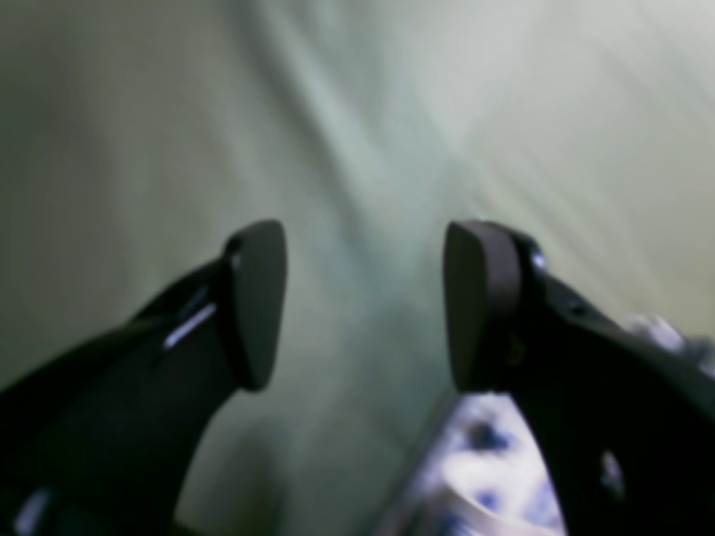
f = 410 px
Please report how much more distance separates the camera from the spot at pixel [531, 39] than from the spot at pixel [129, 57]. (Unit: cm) 7.6
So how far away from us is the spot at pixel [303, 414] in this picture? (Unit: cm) 19.8
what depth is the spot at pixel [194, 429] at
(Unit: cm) 8.2
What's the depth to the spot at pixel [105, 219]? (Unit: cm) 19.8
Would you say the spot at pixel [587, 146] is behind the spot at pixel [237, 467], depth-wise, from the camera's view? yes
